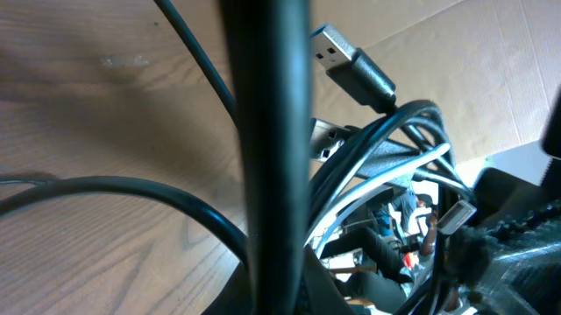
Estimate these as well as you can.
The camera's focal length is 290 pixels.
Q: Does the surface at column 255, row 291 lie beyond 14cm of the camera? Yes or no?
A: No.
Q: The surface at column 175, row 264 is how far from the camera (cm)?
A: 35cm.
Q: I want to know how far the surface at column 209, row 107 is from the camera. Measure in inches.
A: 21in.
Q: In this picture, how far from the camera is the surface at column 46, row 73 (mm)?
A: 290mm.
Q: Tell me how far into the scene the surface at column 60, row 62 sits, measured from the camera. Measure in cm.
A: 31cm.
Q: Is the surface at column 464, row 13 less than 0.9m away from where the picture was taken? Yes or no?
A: Yes.
